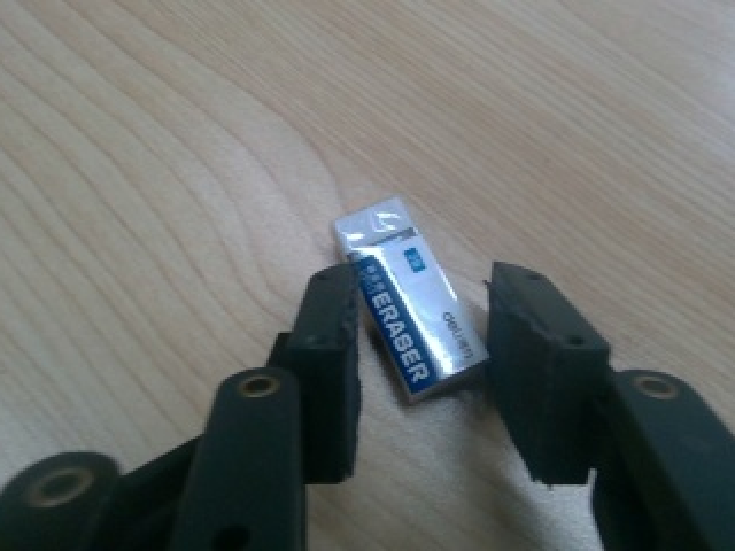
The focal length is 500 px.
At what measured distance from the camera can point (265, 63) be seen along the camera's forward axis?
0.150 meters

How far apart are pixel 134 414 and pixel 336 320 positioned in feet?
0.203

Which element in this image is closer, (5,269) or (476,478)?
(476,478)

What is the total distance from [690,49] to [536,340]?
5.16 inches

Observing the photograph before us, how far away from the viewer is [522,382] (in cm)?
7.6

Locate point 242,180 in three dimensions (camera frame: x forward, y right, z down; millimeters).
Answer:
(133, -33, -25)

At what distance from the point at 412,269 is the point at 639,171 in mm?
71

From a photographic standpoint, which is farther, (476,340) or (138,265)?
(138,265)

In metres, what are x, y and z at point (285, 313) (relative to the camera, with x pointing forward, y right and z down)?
(0.117, -0.019, 0.009)

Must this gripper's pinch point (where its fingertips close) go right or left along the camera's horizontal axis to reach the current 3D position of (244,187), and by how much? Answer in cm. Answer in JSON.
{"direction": "left", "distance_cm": 4.4}

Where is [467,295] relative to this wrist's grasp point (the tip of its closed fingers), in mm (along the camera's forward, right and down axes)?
(5, 12, -2)

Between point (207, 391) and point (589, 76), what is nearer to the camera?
point (207, 391)

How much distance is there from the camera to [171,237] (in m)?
0.127

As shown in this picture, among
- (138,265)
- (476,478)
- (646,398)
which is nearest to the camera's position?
(646,398)

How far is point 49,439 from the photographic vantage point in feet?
0.353

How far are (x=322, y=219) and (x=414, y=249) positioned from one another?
0.029 meters

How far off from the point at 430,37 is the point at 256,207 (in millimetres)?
77

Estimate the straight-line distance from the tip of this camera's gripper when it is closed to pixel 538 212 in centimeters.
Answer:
4.1

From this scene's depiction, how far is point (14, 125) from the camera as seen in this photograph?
143 mm

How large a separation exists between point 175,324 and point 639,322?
0.353ft

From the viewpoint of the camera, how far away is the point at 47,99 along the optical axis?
14.7 cm

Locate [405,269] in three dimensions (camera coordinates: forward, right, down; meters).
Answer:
(0.109, 0.008, -0.001)

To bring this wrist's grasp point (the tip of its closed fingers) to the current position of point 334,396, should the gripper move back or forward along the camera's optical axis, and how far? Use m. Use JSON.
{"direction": "back", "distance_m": 0.042}

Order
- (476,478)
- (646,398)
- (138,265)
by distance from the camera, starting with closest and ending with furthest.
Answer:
1. (646,398)
2. (476,478)
3. (138,265)

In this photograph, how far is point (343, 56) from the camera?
5.91 inches

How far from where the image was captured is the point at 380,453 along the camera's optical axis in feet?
0.342

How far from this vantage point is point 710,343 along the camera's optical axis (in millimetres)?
111
